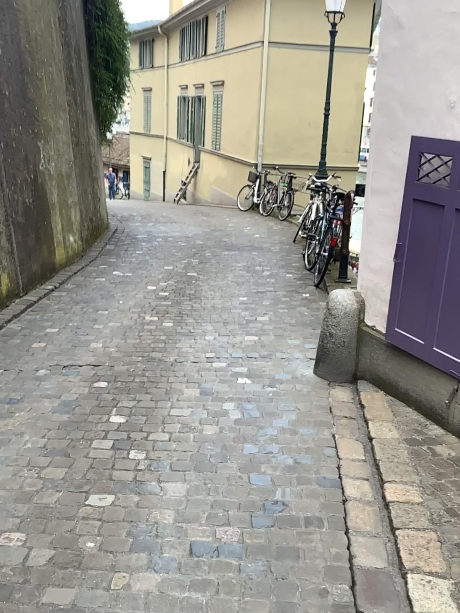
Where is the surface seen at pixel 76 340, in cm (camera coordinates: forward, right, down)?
(494, -111, 24)

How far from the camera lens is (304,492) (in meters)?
2.88

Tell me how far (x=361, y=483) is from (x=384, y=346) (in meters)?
1.11

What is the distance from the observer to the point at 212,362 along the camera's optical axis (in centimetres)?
449

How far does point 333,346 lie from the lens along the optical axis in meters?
4.31

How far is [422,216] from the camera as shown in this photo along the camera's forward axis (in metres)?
3.48

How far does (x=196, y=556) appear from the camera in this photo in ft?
8.03

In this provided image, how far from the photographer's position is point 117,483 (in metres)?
2.93

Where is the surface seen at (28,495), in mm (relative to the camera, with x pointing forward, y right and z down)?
(2812, -819, 771)

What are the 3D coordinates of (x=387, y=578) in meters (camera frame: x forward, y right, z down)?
(2.34, 0.54, 0.93)

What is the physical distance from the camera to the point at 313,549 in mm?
2497

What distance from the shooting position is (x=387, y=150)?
3.76 m

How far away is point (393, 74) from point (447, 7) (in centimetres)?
48

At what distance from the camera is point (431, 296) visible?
11.4 feet

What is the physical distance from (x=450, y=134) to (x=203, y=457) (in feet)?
6.50
